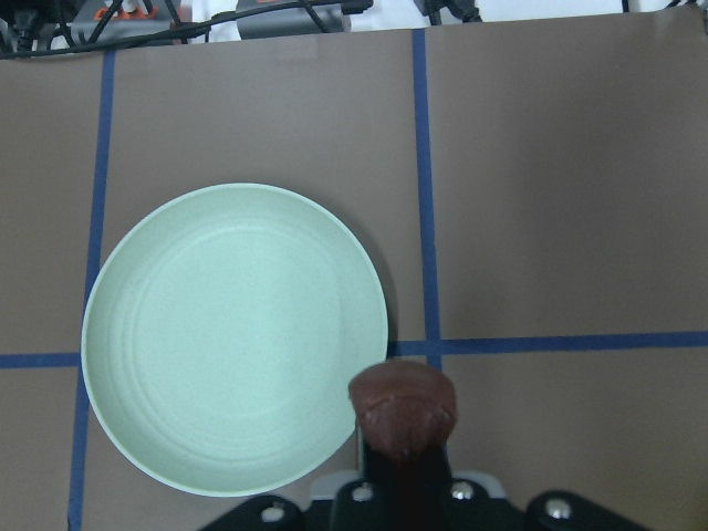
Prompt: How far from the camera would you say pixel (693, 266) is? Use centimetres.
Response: The estimated depth of pixel (693, 266) from the camera is 33.6 centimetres.

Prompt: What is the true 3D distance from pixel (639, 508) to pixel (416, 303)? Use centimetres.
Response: The distance of pixel (639, 508) from pixel (416, 303) is about 18.4 centimetres.

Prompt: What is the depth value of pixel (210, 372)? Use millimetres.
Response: From the lens, pixel (210, 372) is about 343 millimetres away.

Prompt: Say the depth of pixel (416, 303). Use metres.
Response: The z-distance from the camera to pixel (416, 303) is 0.345 metres.

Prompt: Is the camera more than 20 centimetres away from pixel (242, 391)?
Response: Yep

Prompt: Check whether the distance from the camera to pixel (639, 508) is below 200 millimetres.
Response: Nope

